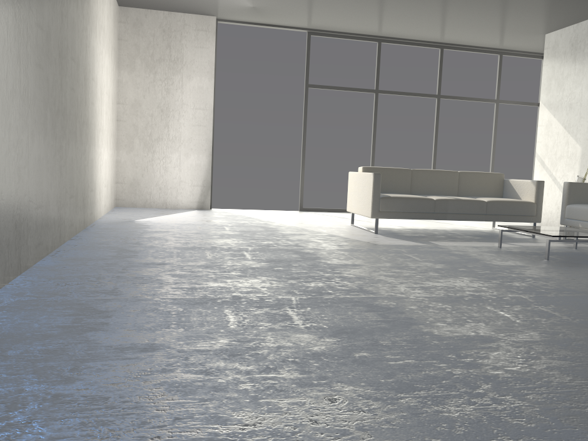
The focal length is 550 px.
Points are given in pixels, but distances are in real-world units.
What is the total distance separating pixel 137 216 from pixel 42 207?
112 inches

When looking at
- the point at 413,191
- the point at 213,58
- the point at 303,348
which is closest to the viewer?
the point at 303,348

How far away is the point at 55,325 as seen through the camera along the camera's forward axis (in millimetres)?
1994

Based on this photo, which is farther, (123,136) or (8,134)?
(123,136)

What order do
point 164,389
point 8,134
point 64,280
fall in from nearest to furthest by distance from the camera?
point 164,389, point 8,134, point 64,280

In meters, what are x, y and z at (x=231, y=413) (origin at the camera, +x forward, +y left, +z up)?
(1.35, 0.15, -0.47)

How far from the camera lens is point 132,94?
23.1 feet

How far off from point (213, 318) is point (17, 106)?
1470 millimetres

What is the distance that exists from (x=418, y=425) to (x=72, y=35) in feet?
12.3

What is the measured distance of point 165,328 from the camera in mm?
2013

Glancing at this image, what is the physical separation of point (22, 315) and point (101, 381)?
78 centimetres

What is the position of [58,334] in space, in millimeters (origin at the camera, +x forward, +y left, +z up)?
(1891, 796, -387)

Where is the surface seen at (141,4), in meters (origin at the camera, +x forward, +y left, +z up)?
(6.76, 1.85, 2.63)

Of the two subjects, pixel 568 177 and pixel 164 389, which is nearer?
pixel 164 389

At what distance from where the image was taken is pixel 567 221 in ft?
18.1

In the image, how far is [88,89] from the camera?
4.78m

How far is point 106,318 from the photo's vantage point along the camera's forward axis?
212 centimetres

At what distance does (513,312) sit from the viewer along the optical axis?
8.11 feet

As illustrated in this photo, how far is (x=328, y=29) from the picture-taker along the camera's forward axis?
7.50 m

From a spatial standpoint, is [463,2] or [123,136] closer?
[463,2]

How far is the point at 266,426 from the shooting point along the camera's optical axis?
129 cm

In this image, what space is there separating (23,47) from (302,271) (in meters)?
1.87

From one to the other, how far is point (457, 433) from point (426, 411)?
0.12m
